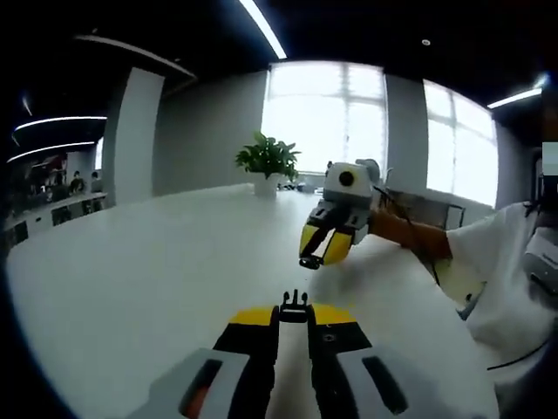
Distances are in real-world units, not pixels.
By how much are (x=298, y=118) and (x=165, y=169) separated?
249.6 centimetres

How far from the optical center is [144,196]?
6.970 feet

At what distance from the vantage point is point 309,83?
2122 millimetres

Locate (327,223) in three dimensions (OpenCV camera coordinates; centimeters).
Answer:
(5.4, 0.5, 24.9)

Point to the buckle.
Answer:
(295,303)

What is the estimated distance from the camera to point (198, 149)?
8.463ft

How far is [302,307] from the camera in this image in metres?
0.114

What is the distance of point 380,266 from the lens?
27.4 centimetres

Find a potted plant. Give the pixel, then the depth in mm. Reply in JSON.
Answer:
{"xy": [267, 162], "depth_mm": 980}

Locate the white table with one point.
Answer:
(122, 278)

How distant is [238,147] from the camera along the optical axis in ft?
8.063

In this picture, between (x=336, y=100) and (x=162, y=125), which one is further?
(x=162, y=125)

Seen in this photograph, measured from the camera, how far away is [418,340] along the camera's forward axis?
117 mm

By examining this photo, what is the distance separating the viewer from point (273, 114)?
2348mm

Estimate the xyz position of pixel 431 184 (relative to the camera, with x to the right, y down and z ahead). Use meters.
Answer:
(2.020, -0.491, 1.995)

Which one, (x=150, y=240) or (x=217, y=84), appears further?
(x=217, y=84)

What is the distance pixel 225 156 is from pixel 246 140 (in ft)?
1.296

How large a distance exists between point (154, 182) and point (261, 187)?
10.255 ft

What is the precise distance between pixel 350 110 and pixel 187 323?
106.13 inches

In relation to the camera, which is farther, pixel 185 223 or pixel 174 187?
pixel 174 187
